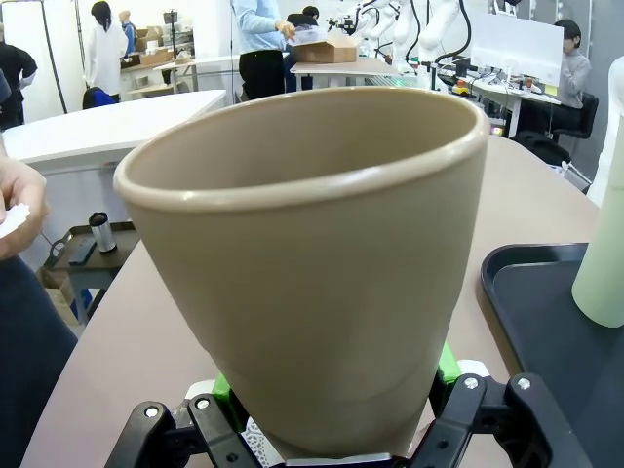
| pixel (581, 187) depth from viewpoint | 2.69m |
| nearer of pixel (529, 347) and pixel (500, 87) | pixel (529, 347) |
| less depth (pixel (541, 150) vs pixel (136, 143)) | pixel (136, 143) |
